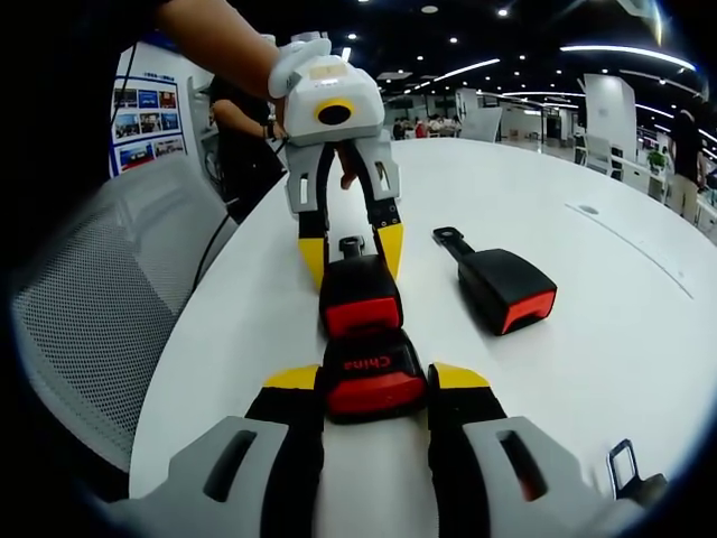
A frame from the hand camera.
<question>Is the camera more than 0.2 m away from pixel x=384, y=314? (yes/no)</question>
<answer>no</answer>
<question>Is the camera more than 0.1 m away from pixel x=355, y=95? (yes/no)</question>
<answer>yes</answer>
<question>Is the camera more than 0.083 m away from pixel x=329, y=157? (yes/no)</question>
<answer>yes</answer>
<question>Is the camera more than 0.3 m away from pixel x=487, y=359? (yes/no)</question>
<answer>no</answer>
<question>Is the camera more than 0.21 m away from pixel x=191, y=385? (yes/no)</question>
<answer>no</answer>
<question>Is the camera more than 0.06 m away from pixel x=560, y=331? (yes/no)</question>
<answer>yes</answer>
